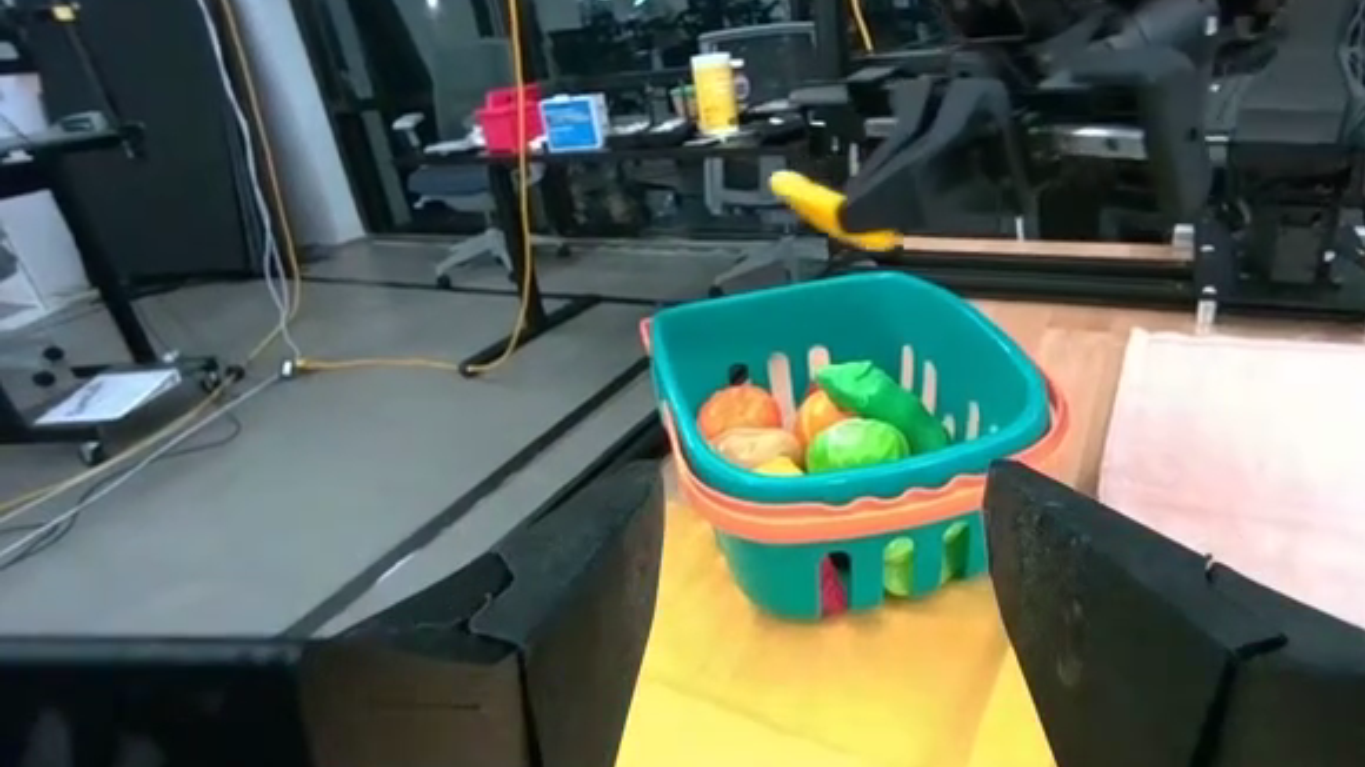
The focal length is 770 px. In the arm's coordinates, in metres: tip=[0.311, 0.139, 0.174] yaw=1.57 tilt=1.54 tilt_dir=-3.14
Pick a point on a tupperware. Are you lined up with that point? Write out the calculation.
Tupperware: at (848, 523)
Going straight down, the gripper lands: below the image
Offset right in the image ≈ 0.011 m
Offset up in the image ≈ 0.142 m
Image right, in the arm's axes = (cos(yaw), sin(yaw)) = (cos(1.57), sin(1.57)) = (0.001, 1.000)
Image up, in the arm's axes = (-sin(yaw), cos(yaw)) = (-1.000, 0.001)
Move = offset right × image right + offset up × image up = 0.011 × (0.001, 1.000) + 0.142 × (-1.000, 0.001) = (-0.142, 0.011) m
Goal = tip + move = (0.311, 0.139) + (-0.142, 0.011) = (0.169, 0.150) m
Distance to move = √((-0.142)² + 0.011²) = 0.142 m
Lined up (within 0.02 m)? 0.142 ≥ 0.02, so no
